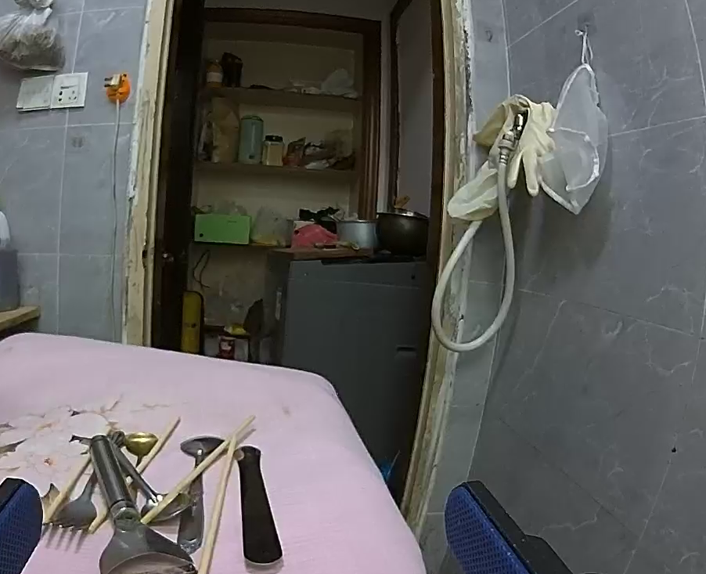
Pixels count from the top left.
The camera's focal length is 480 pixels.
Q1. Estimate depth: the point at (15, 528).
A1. About 7.2 cm.

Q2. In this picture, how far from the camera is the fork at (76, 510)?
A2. About 24.3 cm.

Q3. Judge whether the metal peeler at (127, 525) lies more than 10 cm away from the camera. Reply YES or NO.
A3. YES.

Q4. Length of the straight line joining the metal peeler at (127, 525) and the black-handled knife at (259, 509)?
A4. About 8.3 cm.

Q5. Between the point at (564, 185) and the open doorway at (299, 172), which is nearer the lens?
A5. The point at (564, 185).

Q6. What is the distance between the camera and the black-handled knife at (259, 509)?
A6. About 27.2 cm.

